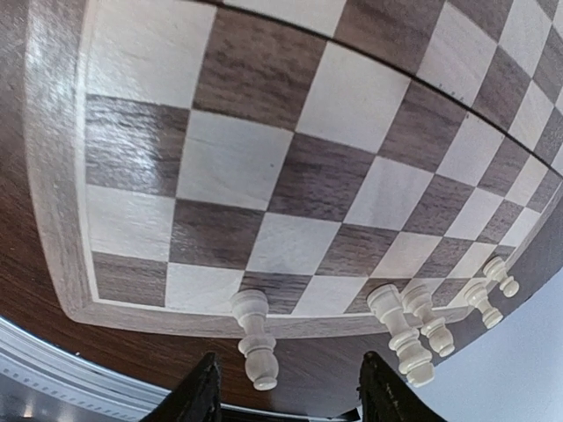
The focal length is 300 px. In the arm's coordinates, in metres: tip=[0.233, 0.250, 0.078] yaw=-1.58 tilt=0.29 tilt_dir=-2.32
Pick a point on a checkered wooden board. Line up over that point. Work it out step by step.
Checkered wooden board: pixel (260, 157)
Going straight down, the gripper lands at: (269, 284)
Gap right in the image ≈ 0.000 m
Gap up in the image ≈ 0.059 m
Image right, in the arm's axes = (cos(yaw), sin(yaw)) = (cos(-1.58), sin(-1.58)) = (-0.009, -1.000)
Image up, in the arm's axes = (-sin(yaw), cos(yaw)) = (1.000, -0.009)
Move = gap right × image right + gap up × image up = 0.000 × (-0.009, -1.000) + 0.059 × (1.000, -0.009) = (0.059, -0.001) m
Goal = tip + move = (0.233, 0.250) + (0.059, -0.001) = (0.292, 0.249) m
Length of the move = √(0.059² + (-0.001)²) = 0.059 m
Already lined up (within 0.02 m)? 0.059 ≥ 0.02, so no
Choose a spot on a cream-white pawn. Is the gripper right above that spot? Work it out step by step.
Cream-white pawn: pixel (249, 303)
Going straight down, the gripper lands at: (269, 284)
Gap right in the image ≈ -0.010 m
Gap up in the image ≈ -0.004 m
Image right, in the arm's axes = (cos(yaw), sin(yaw)) = (cos(-1.58), sin(-1.58)) = (-0.009, -1.000)
Image up, in the arm's axes = (-sin(yaw), cos(yaw)) = (1.000, -0.009)
Move = gap right × image right + gap up × image up = -0.010 × (-0.009, -1.000) + (-0.004) × (1.000, -0.009) = (-0.004, 0.010) m
Goal = tip + move = (0.233, 0.250) + (-0.004, 0.010) = (0.229, 0.260) m
Length of the move = √((-0.004)² + 0.010²) = 0.011 m
Lined up (within 0.02 m)? 0.011 < 0.02, so yes
